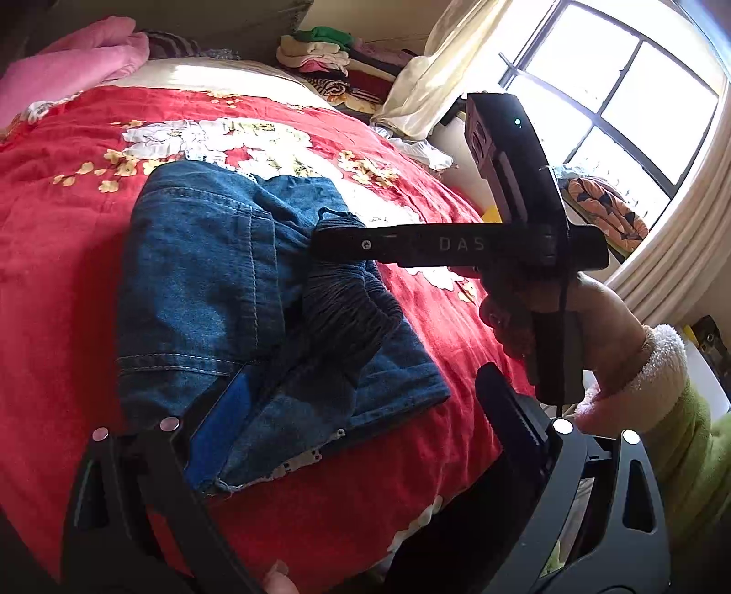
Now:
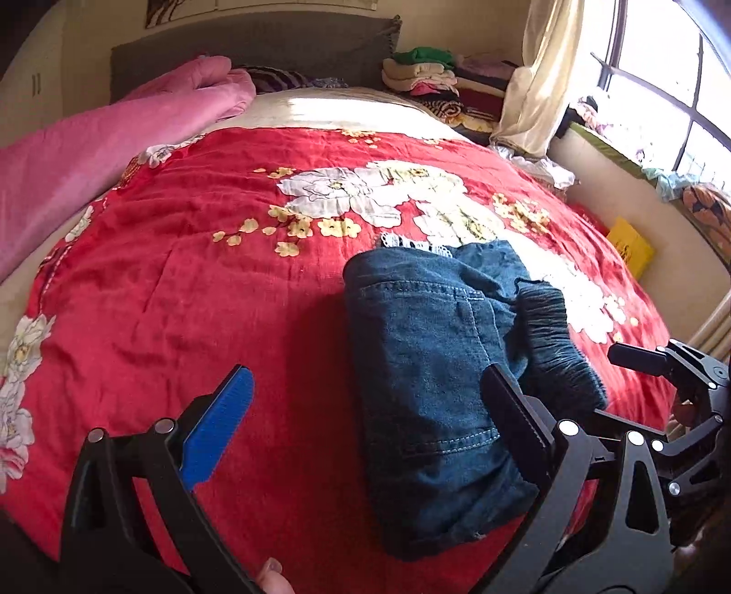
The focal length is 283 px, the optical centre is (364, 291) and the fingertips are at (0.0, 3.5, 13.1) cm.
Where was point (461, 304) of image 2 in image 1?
[241, 219]
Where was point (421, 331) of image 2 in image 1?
[187, 234]
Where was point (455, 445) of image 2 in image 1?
[196, 364]
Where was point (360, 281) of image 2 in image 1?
[146, 189]
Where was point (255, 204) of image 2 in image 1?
[95, 148]
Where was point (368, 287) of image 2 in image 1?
[151, 192]
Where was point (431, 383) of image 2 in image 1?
[179, 286]
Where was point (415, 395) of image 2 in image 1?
[159, 296]
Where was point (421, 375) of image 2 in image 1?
[171, 276]
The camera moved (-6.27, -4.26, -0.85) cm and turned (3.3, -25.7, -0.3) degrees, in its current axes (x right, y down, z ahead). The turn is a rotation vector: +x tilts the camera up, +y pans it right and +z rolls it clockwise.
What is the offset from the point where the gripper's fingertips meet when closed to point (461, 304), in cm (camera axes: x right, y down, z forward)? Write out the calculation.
Same point in image 1: (241, 219)
Lens distortion: too large to triangulate
Depth ≈ 16.1 cm
Right of the camera ≈ 5.8 cm
Down from the camera ≈ 0.8 cm
Offset = (right, down, depth) - fingertips = (5.8, 0.8, 16.1) - (0.0, 3.5, 13.1) = (5.8, -2.7, 3.0) cm
Between the fingers? no
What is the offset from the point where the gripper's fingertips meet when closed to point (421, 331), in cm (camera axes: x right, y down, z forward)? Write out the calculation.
Same point in image 1: (187, 234)
Lens distortion: too large to triangulate
Depth ≈ 14.9 cm
Right of the camera = (x - centre x) · depth / focal length = (421 - 364) · 14.9 / 283 = 3.0 cm
Down from the camera = (y - centre y) · depth / focal length = (331 - 291) · 14.9 / 283 = 2.1 cm
Offset = (right, down, depth) - fingertips = (3.0, 2.1, 14.9) - (0.0, 3.5, 13.1) = (3.0, -1.4, 1.8) cm
Between the fingers? no
